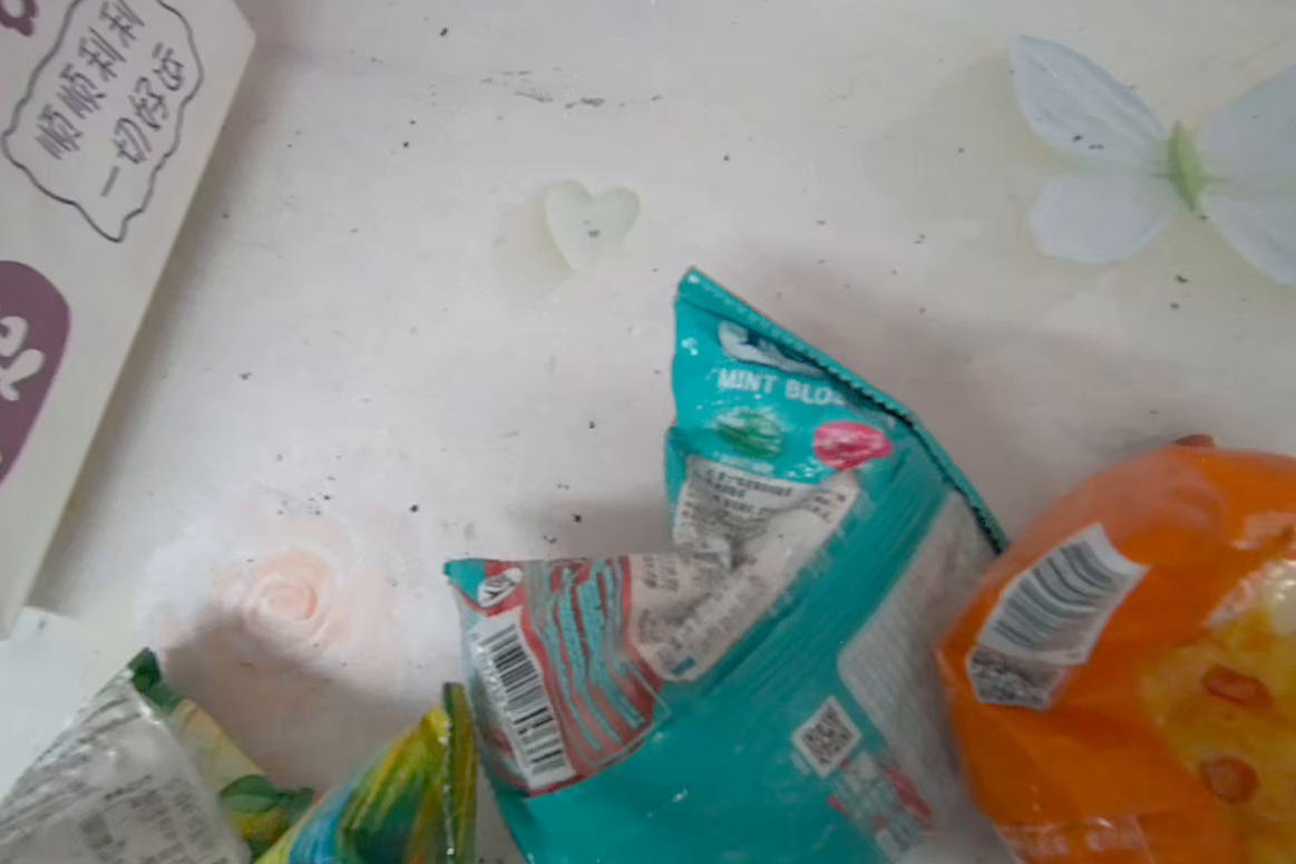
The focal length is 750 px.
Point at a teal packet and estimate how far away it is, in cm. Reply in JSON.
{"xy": [704, 691], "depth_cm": 14.5}
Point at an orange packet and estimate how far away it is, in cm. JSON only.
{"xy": [1210, 659], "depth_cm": 14.2}
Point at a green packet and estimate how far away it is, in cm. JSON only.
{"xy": [140, 826], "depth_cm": 17.1}
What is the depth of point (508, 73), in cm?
28.1
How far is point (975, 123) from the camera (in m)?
0.248
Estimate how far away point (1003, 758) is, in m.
0.142
